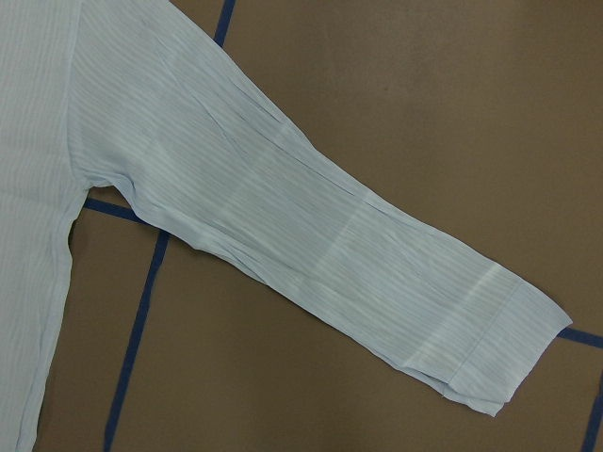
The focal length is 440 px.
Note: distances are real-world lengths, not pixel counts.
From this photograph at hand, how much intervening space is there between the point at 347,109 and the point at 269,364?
0.770 ft

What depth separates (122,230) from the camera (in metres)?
0.39

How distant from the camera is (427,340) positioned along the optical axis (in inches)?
14.75

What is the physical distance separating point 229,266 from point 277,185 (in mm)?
83

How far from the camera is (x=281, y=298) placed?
384 mm

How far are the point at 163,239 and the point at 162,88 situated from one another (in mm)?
136

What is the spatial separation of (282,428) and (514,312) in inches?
8.86

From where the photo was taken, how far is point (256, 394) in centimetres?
38.4

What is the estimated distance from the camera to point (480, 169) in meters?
0.38

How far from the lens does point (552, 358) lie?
37.0cm

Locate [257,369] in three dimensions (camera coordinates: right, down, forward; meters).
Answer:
(-0.040, 0.128, 0.384)

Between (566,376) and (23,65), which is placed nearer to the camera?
(566,376)

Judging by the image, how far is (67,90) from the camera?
393 mm

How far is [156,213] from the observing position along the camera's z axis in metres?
0.39

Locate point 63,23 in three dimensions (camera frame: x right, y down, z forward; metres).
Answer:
(-0.218, -0.184, 0.395)

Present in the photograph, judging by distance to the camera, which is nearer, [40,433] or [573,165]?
[573,165]

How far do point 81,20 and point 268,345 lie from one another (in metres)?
0.34

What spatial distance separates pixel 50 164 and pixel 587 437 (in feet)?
1.73

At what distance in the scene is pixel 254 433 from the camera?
1.259 feet

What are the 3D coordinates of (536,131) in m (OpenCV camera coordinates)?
(0.200, -0.080, 0.373)
